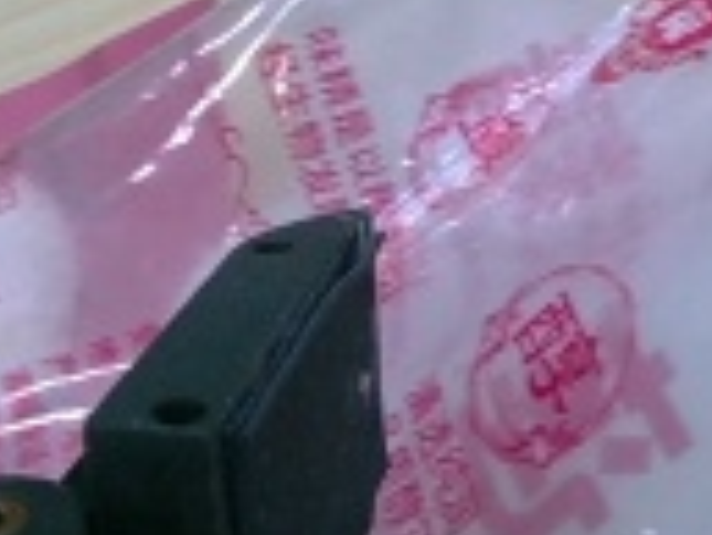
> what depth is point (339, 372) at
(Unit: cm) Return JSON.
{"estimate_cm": 9.1}
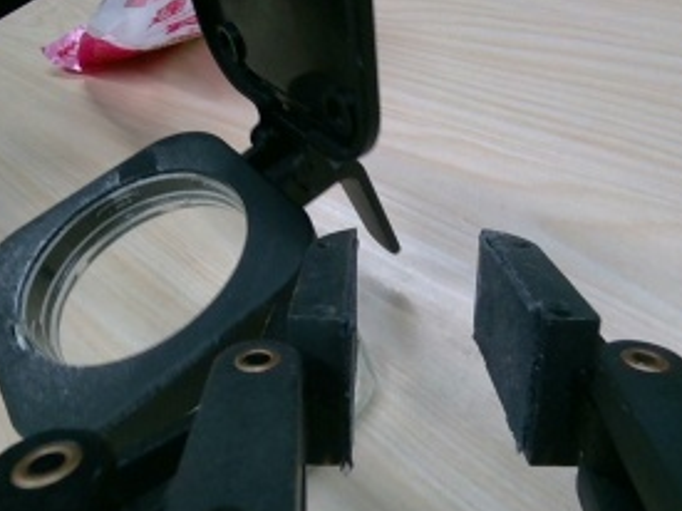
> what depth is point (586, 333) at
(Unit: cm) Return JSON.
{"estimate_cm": 7.3}
